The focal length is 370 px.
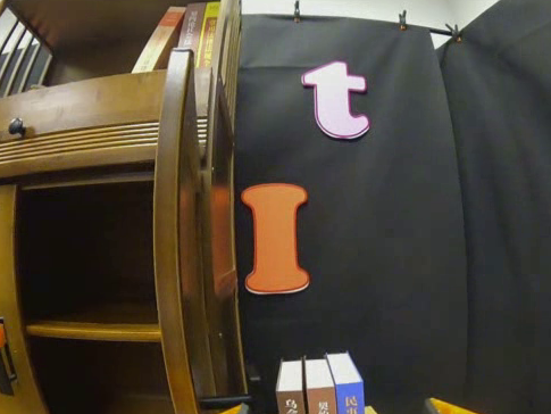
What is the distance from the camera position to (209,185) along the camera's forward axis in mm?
443

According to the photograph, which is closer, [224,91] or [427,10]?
[224,91]

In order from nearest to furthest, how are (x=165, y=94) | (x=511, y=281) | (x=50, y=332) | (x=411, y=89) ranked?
(x=165, y=94), (x=50, y=332), (x=511, y=281), (x=411, y=89)

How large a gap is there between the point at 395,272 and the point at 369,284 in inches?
3.20

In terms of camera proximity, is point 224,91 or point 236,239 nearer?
point 224,91

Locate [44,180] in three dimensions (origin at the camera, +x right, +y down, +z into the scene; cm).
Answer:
(-31.6, -4.8, 42.3)

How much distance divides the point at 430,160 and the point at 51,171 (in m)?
0.93

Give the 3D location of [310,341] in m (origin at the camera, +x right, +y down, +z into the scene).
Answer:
(0.086, 0.401, 0.892)

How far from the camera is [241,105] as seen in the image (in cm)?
99.1

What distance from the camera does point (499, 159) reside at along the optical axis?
856mm

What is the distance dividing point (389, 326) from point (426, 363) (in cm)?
17.2

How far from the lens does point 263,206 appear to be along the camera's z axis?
0.94 metres

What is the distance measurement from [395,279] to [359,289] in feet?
0.34

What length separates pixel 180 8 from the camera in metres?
0.66

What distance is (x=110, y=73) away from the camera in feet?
2.82

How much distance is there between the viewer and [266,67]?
1027 millimetres

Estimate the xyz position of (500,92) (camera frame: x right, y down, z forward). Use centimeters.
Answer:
(62.3, -38.9, 84.7)

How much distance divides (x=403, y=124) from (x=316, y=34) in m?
0.45

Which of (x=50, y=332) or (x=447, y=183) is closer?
(x=50, y=332)

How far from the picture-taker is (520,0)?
0.71 metres

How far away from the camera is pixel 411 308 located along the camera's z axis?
0.89 m

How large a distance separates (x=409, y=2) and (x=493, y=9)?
109.1 cm

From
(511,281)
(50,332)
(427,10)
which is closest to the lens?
(50,332)
